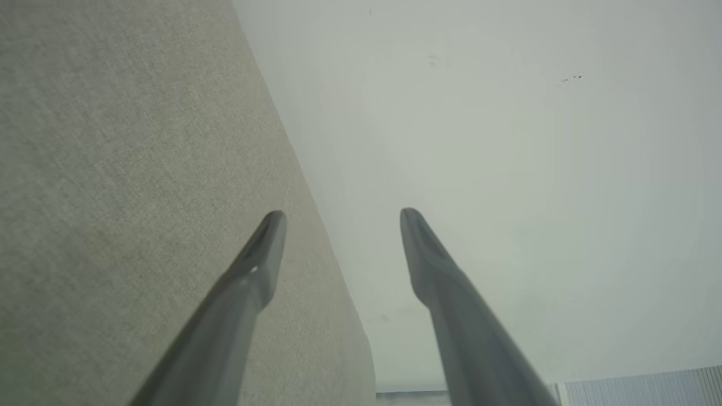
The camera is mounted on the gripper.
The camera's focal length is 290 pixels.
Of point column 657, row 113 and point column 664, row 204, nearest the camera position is point column 657, row 113.
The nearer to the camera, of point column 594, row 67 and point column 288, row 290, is point column 288, row 290.
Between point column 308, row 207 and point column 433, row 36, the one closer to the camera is point column 308, row 207.
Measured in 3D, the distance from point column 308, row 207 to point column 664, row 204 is 0.863 m.
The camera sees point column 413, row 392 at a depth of 1.229 m.
